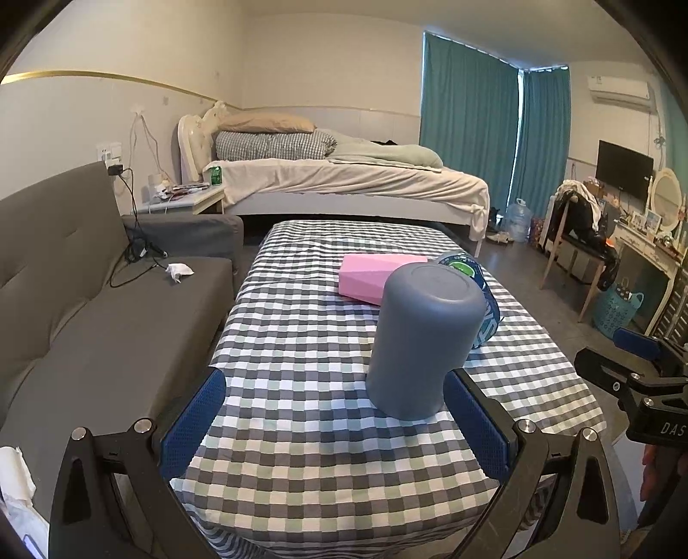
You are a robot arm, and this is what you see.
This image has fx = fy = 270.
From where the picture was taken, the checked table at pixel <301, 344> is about 25 centimeters away.
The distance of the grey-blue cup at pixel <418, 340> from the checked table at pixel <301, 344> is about 13 centimeters.
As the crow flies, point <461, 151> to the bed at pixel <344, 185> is 224 centimeters.
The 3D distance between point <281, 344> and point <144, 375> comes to 40 centimeters.
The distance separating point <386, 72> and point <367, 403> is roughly 336 centimeters.
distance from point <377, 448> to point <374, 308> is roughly 17 centimeters
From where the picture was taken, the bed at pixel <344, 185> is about 153 centimeters away.
